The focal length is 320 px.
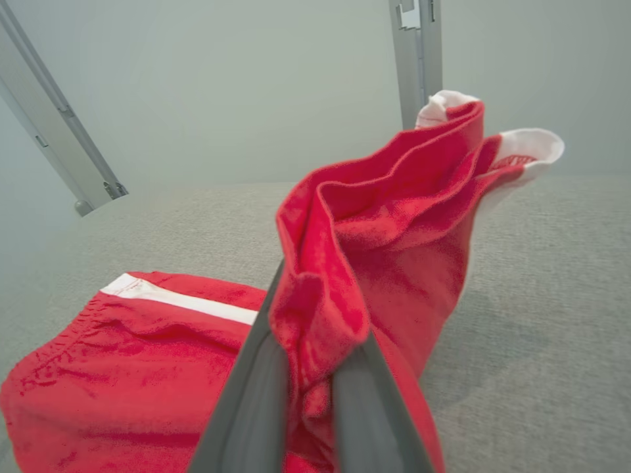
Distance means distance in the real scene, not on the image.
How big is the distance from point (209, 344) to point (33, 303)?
297 millimetres

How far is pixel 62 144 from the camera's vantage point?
0.97 metres

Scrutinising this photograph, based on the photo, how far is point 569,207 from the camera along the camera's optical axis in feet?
0.84

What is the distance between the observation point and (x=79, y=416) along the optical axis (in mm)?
155

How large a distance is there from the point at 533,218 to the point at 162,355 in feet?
0.90

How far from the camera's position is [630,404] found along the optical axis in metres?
0.14

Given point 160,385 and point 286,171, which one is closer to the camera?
point 160,385

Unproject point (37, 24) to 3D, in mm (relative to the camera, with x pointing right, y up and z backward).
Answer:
(-737, 566, -794)

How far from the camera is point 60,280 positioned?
0.36 metres

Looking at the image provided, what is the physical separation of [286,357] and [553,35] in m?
0.62

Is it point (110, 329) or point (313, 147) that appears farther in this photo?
point (313, 147)

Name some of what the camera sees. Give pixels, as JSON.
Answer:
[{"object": "cloth", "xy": [376, 224]}]

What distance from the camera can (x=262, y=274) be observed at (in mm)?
269

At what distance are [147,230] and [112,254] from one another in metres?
0.05

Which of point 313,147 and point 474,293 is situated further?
point 313,147

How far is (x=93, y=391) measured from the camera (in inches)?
6.45

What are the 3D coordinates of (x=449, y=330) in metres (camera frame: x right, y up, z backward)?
(0.077, -0.054, -0.189)

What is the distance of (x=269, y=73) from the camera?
651 mm
